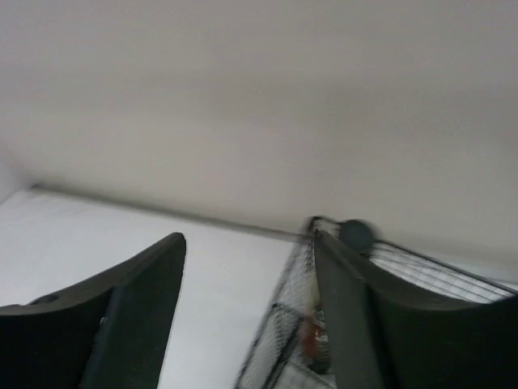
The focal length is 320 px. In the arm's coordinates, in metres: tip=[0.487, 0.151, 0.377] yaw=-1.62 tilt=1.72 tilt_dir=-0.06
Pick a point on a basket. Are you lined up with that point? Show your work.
Basket: at (273, 365)
Where the gripper would land, going straight down: below the picture
Error right in the picture: about -0.005 m
Error up in the picture: about 0.072 m
Picture right, in the arm's axes = (cos(yaw), sin(yaw)) = (cos(-1.62), sin(-1.62)) = (-0.049, -0.999)
Picture up, in the arm's axes = (-sin(yaw), cos(yaw)) = (0.999, -0.049)
Move = error right * picture right + error up * picture up = -0.005 * (-0.049, -0.999) + 0.072 * (0.999, -0.049) = (0.072, 0.001) m
New position = tip + move = (0.487, 0.151) + (0.072, 0.001) = (0.559, 0.152) m
Length of the move = sqrt(0.072^2 + 0.001^2) = 0.072 m
Lined up (within 0.02 m)? 0.072 >= 0.02, so no
